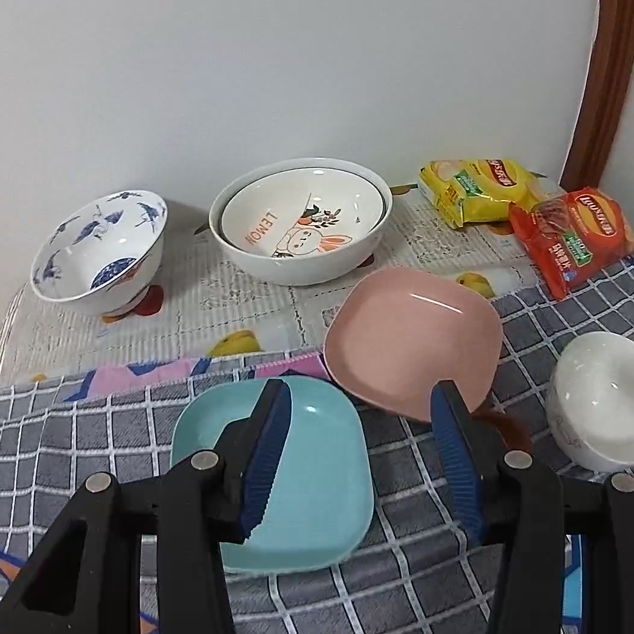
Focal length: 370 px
From the middle of the image, which direction, left or right, should a sideways sweep go so that it reaches the border having never met the white bowl at (99, 261)?
Right
Moving sideways, through which edge could the white bowl at (99, 261) leave the frame after the shorter trip: left or right?
Left
